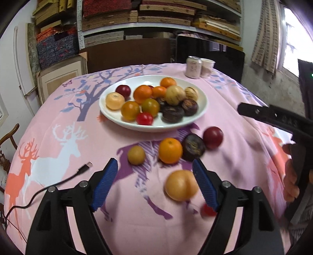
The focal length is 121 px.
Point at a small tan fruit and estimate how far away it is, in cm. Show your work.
Location: (136, 155)
Opposite edges: (133, 145), (139, 165)
Apparent size = √((139 − 133)² + (165 − 145)²) = 21 px
Actual size ≈ 3.0 cm
Depth = focal length × actual size ÷ apparent size = 121 × 3.0 ÷ 21 = 17.3 cm
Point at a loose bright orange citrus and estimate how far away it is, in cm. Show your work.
Location: (170, 150)
Opposite edges: (170, 137), (170, 164)
Apparent size = 164 − 137 = 27 px
Actual size ≈ 3.9 cm
Depth = focal length × actual size ÷ apparent size = 121 × 3.9 ÷ 27 = 17.5 cm
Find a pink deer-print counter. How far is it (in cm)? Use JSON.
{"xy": [231, 110], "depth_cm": 29.4}
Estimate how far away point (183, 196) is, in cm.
12.3
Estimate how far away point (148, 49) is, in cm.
96.6
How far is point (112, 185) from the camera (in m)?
0.15
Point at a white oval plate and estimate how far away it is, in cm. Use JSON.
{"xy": [203, 102], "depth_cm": 25.4}
